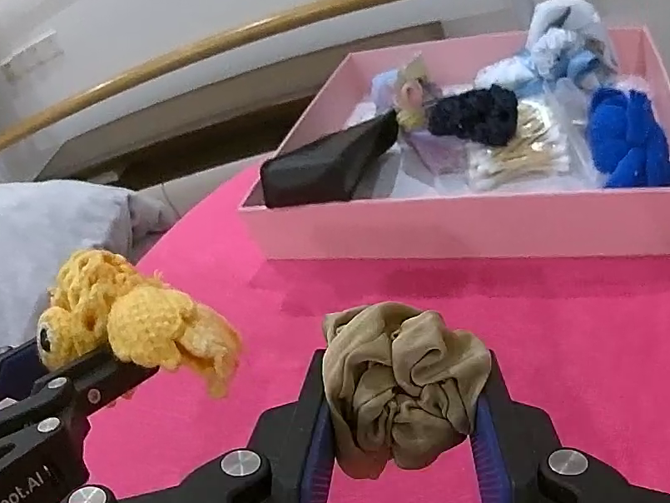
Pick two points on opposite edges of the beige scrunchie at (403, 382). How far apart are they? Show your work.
Actual size ≈ 3.7 cm
Edge pixels: (394, 302), (424, 466)
Size in pixels = √((424 - 394)² + (466 - 302)²) = 167 px
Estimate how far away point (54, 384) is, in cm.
12.3
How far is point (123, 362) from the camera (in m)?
0.145
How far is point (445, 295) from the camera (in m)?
0.282
